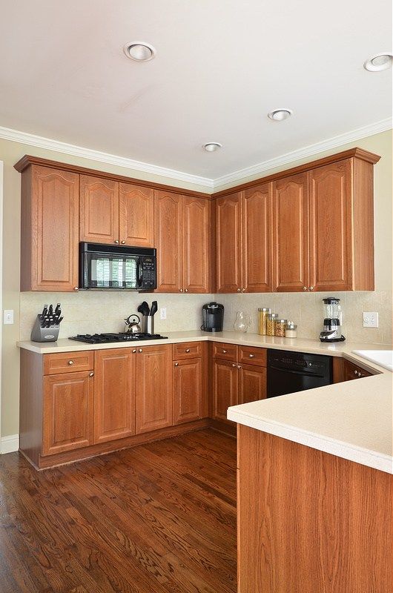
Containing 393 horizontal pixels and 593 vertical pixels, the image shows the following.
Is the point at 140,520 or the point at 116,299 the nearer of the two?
the point at 140,520

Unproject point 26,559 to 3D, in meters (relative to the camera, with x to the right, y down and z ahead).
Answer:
(-0.83, 1.28, 2.00)

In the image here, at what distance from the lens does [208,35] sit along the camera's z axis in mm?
2146

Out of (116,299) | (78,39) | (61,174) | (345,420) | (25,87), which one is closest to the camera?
(345,420)

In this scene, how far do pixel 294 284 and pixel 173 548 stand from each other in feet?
7.42

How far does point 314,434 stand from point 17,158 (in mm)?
3359

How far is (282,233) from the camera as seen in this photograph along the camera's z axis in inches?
146

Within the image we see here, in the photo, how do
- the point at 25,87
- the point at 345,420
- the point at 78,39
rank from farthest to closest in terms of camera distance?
the point at 25,87 > the point at 78,39 > the point at 345,420

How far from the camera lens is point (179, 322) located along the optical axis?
4.51m

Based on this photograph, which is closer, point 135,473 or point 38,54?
point 38,54

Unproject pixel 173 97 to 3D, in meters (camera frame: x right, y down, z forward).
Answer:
(-0.15, -1.36, 2.79)

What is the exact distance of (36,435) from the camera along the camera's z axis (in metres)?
3.12

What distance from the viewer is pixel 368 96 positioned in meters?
2.81

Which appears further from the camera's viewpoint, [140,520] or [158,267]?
[158,267]

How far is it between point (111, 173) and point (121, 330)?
1.54 m

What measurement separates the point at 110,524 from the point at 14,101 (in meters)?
2.82

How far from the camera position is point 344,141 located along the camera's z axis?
11.5ft

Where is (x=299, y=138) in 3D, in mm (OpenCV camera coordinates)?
(892, -1375, 3551)

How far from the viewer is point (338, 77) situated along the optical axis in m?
2.56

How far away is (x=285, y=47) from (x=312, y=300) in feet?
7.07

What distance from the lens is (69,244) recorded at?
3.41 meters

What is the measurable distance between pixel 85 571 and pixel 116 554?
180 millimetres

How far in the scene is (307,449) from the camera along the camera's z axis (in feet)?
3.89
